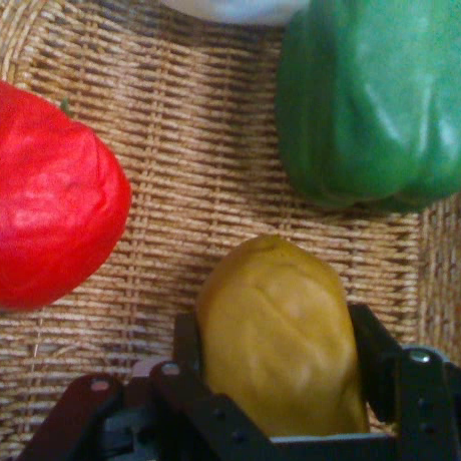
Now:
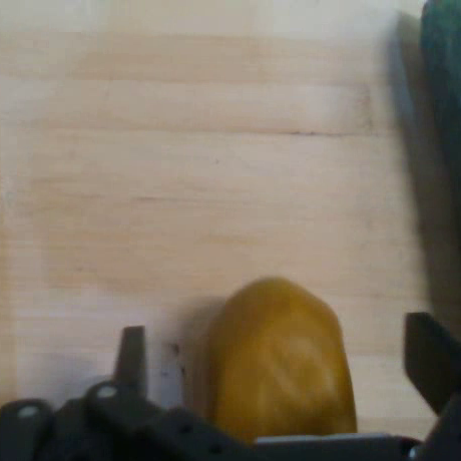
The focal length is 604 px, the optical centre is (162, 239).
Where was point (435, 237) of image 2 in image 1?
out of view
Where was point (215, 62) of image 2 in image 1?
out of view
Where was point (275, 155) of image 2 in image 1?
out of view
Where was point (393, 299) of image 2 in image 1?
out of view
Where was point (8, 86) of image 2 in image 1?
out of view
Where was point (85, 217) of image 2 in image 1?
out of view
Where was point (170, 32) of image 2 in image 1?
out of view
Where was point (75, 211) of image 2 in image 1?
out of view
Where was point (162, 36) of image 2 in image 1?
out of view
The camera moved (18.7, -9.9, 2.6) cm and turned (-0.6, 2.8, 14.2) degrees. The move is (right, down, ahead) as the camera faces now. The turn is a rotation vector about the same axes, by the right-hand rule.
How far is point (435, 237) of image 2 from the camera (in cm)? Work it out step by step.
In image 1: out of view, so can't triangulate
Depth ≈ 26.0 cm
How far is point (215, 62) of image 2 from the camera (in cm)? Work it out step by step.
In image 1: out of view, so can't triangulate
Depth ≈ 27.7 cm
